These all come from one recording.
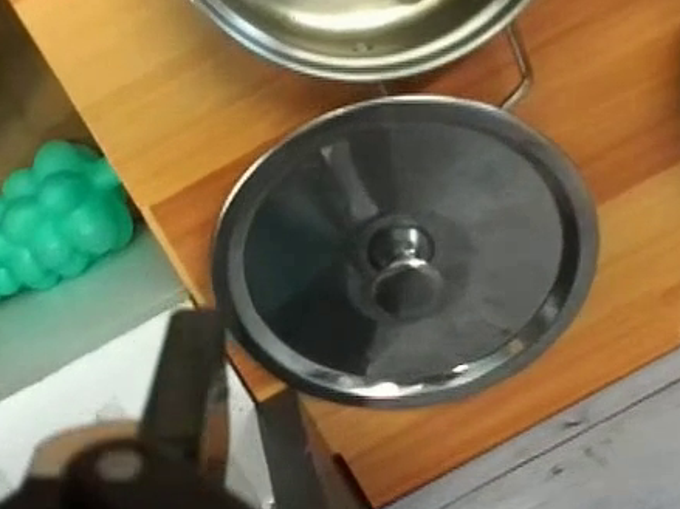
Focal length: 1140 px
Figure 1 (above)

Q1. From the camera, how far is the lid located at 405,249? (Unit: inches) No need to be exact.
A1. 12 inches.

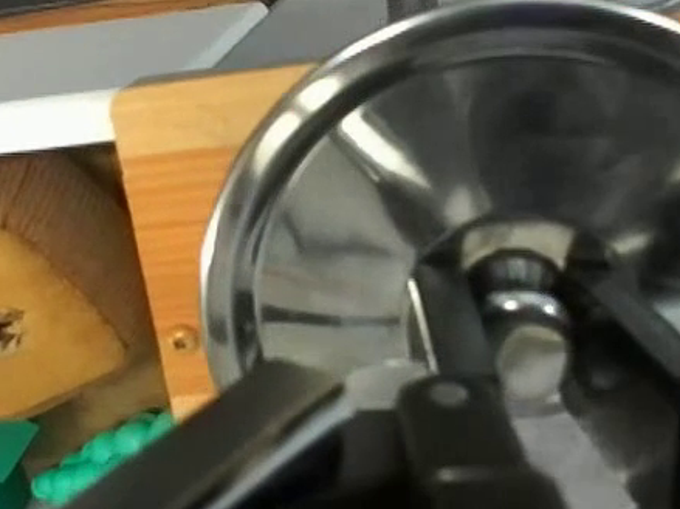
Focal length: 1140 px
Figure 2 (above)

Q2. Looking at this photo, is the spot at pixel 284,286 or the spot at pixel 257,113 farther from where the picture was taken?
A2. The spot at pixel 257,113.

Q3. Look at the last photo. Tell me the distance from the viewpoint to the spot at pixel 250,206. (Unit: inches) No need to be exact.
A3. 7 inches.

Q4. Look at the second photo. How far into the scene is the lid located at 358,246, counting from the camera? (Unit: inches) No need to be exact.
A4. 7 inches.

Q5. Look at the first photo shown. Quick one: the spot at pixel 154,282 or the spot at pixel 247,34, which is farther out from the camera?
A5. The spot at pixel 154,282.

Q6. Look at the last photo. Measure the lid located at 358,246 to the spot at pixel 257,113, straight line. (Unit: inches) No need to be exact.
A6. 3 inches.

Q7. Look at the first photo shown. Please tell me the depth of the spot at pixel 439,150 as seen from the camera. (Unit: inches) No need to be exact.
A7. 11 inches.

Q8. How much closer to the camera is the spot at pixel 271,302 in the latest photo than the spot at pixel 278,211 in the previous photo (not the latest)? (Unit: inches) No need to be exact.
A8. 4 inches.

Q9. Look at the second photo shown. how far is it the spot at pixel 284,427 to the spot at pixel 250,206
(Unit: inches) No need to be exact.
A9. 3 inches.

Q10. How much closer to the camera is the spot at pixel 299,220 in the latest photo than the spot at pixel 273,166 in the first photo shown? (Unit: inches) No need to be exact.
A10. 4 inches.

